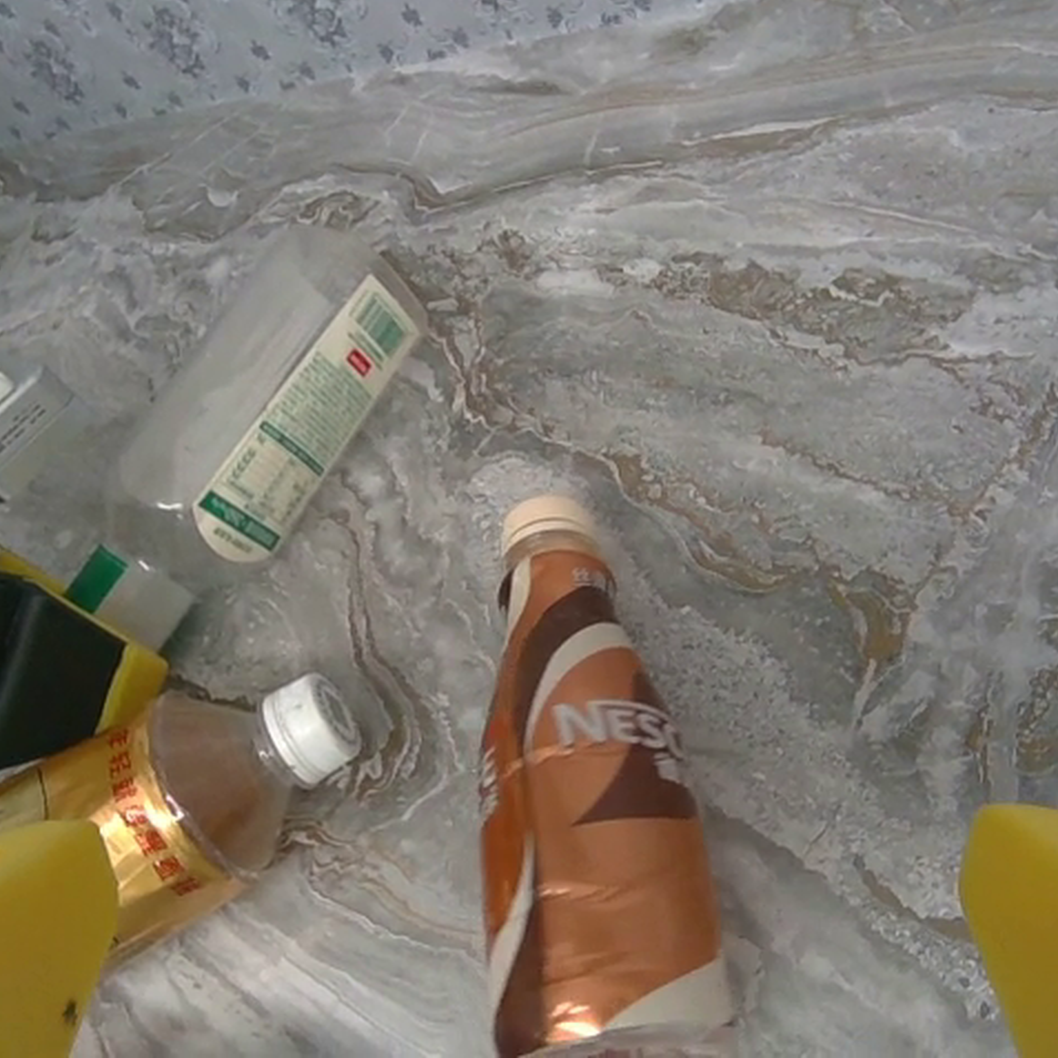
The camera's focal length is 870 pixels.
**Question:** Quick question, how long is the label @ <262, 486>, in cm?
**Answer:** About 12.9 centimeters.

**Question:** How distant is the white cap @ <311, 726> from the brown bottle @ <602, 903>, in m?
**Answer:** The distance is about 0.111 meters.

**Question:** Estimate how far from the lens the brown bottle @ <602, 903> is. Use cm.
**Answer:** It's roughly 18.1 centimeters from the lens.

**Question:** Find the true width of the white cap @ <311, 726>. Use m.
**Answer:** Close to 0.024 meters.

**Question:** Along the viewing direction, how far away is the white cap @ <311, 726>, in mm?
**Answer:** Somewhere near 255 millimeters.

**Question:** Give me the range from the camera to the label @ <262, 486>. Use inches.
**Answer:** About 13.0 inches.

